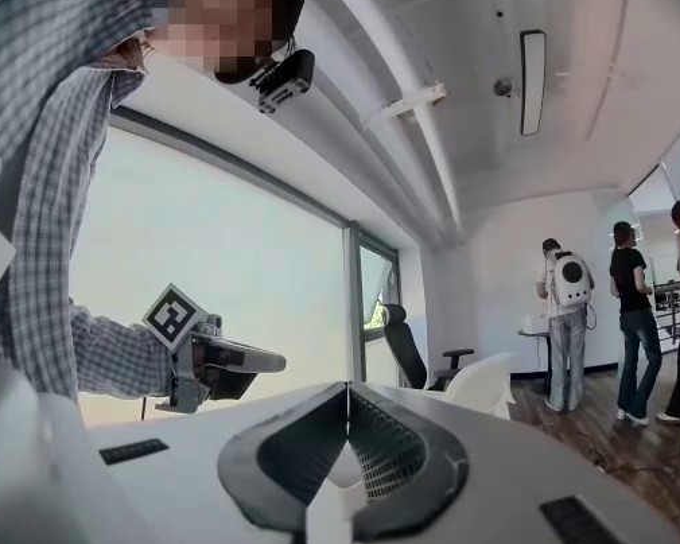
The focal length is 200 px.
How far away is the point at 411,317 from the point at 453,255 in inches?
57.95

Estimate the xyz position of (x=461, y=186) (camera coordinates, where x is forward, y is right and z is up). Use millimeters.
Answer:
(2942, 1971, 1441)

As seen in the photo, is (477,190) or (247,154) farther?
(477,190)

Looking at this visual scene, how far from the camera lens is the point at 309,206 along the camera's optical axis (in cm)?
129.6

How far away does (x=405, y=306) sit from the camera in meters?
2.137

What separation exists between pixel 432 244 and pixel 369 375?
2.099 m

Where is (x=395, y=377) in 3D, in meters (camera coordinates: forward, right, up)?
(2.015, 0.602, -1.158)

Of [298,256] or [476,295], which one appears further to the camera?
[476,295]

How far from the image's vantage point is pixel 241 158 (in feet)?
2.950

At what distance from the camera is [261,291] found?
1007 mm

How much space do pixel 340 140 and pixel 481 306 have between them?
2777 mm

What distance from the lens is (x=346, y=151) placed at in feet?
3.709

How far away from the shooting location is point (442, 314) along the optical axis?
283.0 cm

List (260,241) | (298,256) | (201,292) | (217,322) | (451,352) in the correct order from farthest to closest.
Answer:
(451,352) → (298,256) → (260,241) → (201,292) → (217,322)

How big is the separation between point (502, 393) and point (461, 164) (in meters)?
3.708

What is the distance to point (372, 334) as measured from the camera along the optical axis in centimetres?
163.6

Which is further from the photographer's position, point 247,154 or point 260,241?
point 260,241

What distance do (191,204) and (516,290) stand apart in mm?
3476

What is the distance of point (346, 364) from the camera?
1.403 m

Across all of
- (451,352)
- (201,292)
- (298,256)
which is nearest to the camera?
(201,292)

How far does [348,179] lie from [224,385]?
3.610 feet

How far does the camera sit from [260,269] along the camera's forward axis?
3.359 ft

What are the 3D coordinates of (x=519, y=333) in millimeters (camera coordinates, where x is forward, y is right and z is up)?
(1920, 2191, -718)
